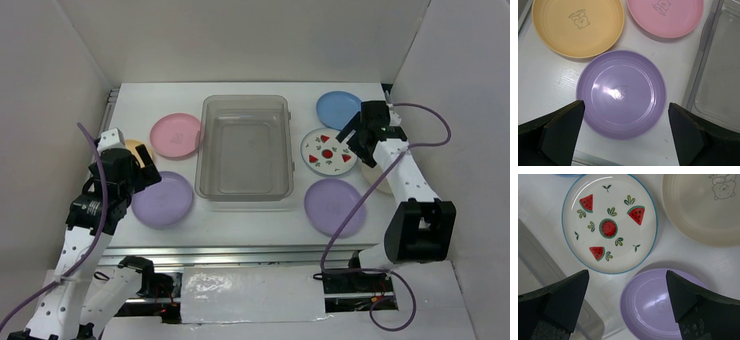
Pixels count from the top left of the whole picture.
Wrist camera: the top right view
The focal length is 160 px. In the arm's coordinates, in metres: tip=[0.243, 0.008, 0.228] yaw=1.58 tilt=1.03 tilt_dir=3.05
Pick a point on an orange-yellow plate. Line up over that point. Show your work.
Orange-yellow plate: at (577, 22)
Going straight down, the gripper lands at: (613, 107)
Offset right in the picture ≈ -0.089 m
Offset up in the picture ≈ 0.196 m
Picture right, in the arm's axes = (cos(yaw), sin(yaw)) = (cos(1.58), sin(1.58)) = (-0.009, 1.000)
Picture up, in the arm's axes = (-sin(yaw), cos(yaw)) = (-1.000, -0.009)
Move = offset right · picture right + offset up · picture up = -0.089 · (-0.009, 1.000) + 0.196 · (-1.000, -0.009) = (-0.195, -0.091) m
Goal = tip + move = (0.243, 0.008) + (-0.195, -0.091) = (0.048, -0.083) m
Length of the move = √((-0.195)² + (-0.091)²) = 0.215 m
Lined up to begin with (within 0.02 m)? 0.215 ≥ 0.02, so no
